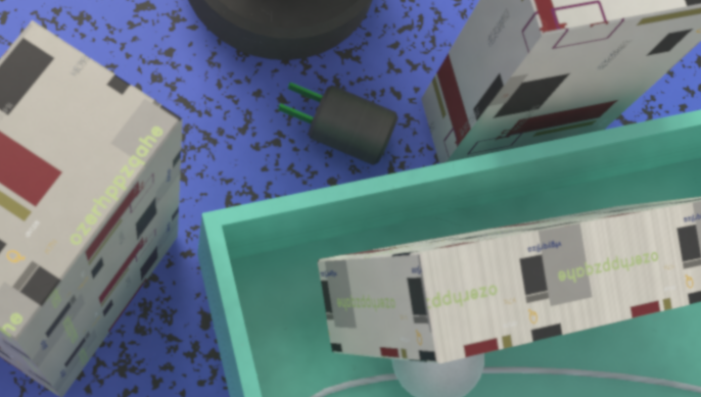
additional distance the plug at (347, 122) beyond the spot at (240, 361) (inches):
3.5
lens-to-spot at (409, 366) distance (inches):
20.0
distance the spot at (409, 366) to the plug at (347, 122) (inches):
4.8
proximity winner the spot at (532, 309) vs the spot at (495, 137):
spot at (532, 309)
